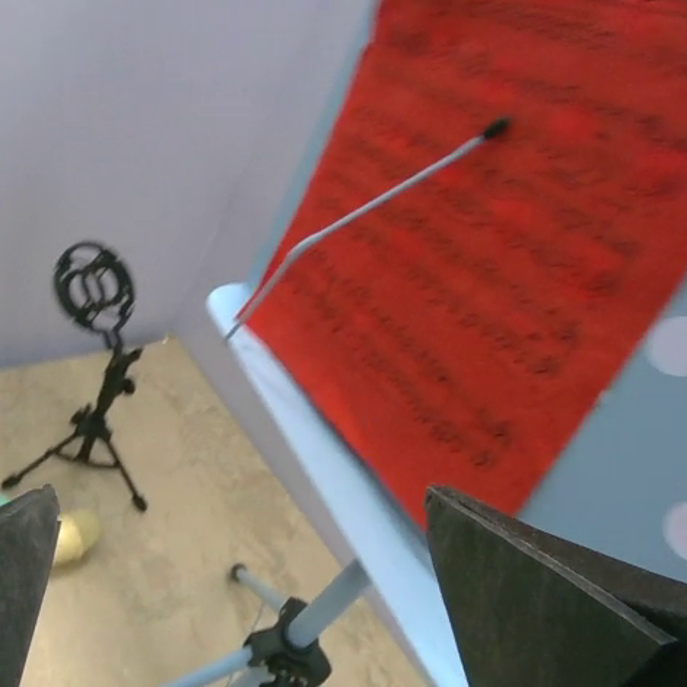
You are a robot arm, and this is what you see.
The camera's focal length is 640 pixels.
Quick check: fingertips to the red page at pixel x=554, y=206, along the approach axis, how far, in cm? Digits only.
13.5

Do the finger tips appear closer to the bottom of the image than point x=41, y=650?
no

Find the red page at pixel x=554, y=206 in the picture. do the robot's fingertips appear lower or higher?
lower

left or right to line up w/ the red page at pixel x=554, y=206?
right

